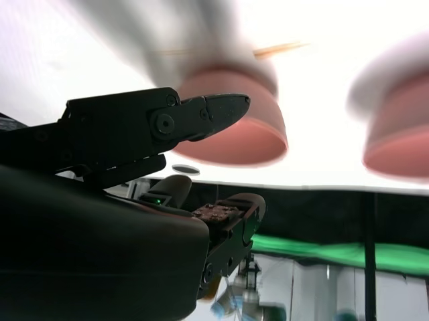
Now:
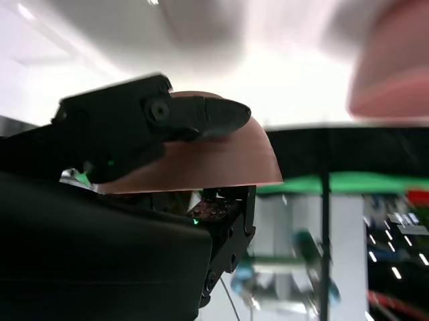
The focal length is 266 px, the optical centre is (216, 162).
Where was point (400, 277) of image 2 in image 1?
out of view
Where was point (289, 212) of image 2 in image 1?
[333, 289]
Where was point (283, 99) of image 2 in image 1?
[318, 159]
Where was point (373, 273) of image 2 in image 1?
out of view
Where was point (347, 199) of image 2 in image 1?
[403, 284]
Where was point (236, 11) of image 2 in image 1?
[274, 86]
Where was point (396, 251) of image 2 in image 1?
out of view
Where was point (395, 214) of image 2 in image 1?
out of view
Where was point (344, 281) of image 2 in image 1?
out of view
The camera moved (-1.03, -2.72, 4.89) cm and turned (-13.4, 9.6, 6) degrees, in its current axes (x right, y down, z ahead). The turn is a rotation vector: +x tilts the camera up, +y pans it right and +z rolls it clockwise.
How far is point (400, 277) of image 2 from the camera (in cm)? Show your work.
Same point in image 1: out of view, so can't triangulate
Depth ≈ 441.8 cm
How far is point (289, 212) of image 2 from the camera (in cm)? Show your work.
Same point in image 1: (333, 289)
Lens distortion: small
Without the rotation = (333, 289) rotated by (13.4, -9.6, -6) degrees = (285, 205)
Parallax in y = 205 - 212 = -7 px, too small to triangulate
Depth ≈ 146.6 cm
